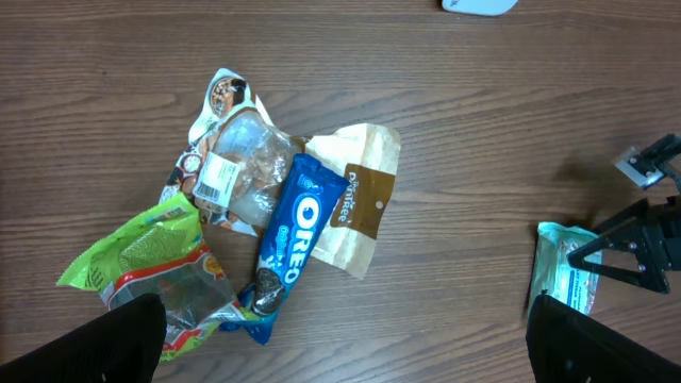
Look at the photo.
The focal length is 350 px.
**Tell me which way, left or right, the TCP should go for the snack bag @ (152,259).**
Left, no doubt.

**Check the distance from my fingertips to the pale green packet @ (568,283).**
About 398 mm.

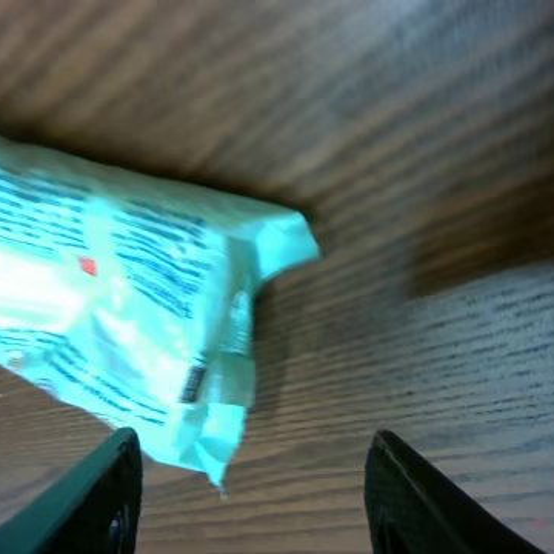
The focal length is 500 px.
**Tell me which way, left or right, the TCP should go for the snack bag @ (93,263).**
Left, no doubt.

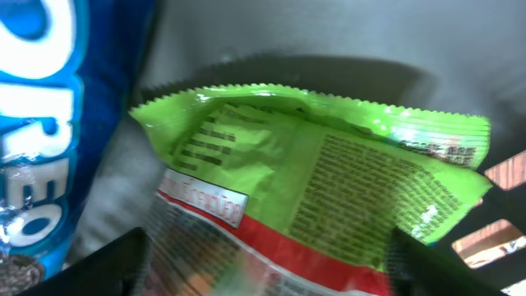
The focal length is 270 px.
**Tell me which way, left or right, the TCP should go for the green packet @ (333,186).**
Right, no doubt.

